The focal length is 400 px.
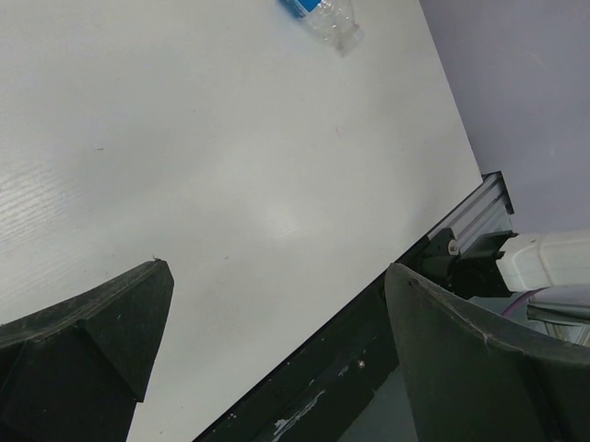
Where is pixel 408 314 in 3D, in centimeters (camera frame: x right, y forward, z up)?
(3.4, 11.8, -2.8)

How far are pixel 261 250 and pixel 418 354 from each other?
37.2cm

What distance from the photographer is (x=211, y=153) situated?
1.463 ft

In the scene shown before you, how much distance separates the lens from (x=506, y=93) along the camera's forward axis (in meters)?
0.725

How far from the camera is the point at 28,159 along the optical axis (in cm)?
34.5

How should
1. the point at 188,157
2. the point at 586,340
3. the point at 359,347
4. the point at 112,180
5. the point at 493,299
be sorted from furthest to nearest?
1. the point at 586,340
2. the point at 493,299
3. the point at 359,347
4. the point at 188,157
5. the point at 112,180

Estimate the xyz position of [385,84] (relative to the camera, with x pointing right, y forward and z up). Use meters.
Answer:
(0.141, 0.623, 0.212)

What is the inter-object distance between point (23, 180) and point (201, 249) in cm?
17.4

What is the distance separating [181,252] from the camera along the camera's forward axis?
0.418 m

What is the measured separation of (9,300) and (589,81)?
0.826 meters

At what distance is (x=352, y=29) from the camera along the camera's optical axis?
549 mm

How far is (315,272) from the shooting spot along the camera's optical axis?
51.7 cm

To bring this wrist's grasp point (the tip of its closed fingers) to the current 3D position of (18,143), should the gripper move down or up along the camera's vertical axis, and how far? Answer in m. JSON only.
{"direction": "up", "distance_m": 0.086}

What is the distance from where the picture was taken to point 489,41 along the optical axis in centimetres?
70.4

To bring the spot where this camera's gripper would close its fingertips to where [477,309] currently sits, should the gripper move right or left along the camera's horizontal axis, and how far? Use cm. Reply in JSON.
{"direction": "right", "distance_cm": 5.1}

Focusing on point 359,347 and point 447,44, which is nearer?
point 359,347

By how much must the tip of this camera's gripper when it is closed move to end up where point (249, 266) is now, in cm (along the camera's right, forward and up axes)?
(-4.6, 31.3, -3.4)

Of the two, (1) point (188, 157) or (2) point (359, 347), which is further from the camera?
(2) point (359, 347)

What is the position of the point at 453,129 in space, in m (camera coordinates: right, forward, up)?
(0.283, 0.721, 0.164)

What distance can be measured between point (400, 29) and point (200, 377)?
60.0 centimetres

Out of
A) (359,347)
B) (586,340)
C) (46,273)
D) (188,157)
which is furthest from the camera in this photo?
(586,340)

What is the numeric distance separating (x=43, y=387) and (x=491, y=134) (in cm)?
84.5

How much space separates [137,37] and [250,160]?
0.568 feet

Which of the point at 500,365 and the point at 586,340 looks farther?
the point at 586,340

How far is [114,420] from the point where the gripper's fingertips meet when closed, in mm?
71

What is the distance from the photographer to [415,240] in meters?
0.637

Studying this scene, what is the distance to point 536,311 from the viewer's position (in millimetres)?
811
